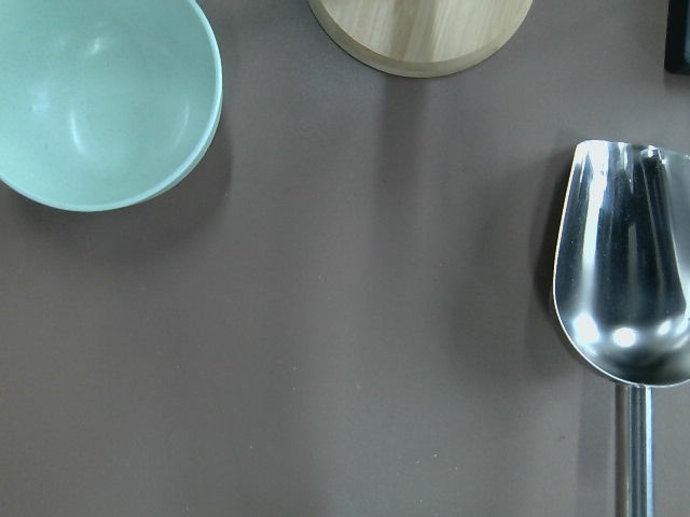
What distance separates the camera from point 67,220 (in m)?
0.308

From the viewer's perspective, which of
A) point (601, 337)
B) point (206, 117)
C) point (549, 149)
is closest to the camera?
point (206, 117)

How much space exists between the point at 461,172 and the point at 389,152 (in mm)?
47

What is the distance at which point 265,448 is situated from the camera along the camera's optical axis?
30.6cm

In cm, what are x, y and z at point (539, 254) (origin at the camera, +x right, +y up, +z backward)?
(12.1, 0.1, -31.2)

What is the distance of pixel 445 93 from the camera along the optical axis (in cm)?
31.4

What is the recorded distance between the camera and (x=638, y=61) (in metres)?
0.316

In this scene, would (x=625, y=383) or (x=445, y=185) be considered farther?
(x=445, y=185)

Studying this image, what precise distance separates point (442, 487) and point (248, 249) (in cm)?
19.0

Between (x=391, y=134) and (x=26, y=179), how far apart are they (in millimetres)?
206

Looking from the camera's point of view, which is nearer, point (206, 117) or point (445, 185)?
point (206, 117)

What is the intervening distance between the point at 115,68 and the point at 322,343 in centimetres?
21.1

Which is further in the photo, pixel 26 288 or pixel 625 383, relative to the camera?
pixel 26 288

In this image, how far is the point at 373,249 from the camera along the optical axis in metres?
0.310

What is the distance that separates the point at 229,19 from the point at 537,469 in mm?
340

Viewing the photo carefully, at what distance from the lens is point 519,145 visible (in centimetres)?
31.4

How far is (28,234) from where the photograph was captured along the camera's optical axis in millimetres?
307

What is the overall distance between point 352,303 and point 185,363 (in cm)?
10.9

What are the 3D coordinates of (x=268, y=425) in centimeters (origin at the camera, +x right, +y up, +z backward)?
(-4.8, -10.4, -30.6)

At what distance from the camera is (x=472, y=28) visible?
30.5cm

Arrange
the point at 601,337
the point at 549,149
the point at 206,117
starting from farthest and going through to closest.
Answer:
the point at 549,149
the point at 601,337
the point at 206,117

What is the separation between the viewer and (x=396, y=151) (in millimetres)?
312

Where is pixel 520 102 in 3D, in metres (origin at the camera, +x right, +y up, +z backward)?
(0.110, 0.097, -0.314)
